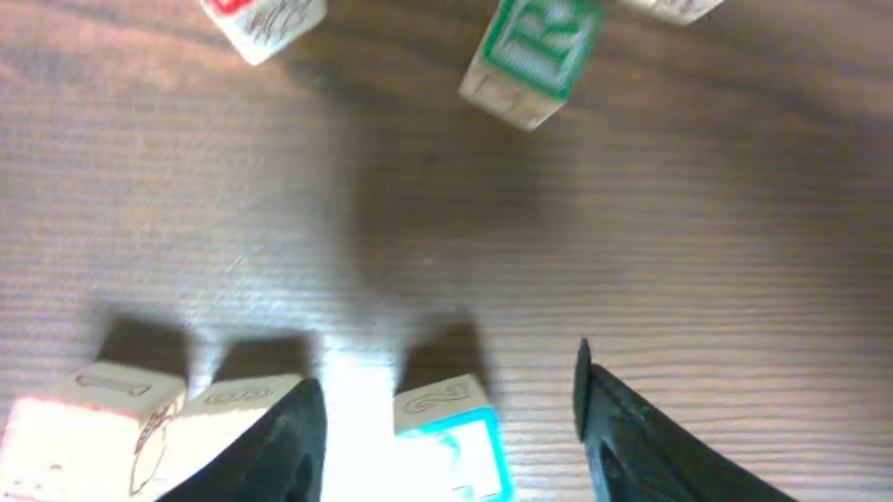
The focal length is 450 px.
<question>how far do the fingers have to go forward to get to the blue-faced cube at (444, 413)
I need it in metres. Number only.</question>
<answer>0.027</answer>
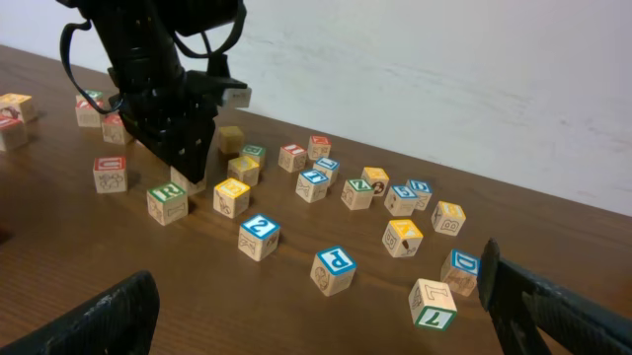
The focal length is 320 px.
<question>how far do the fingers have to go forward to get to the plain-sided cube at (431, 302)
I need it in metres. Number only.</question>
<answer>0.137</answer>
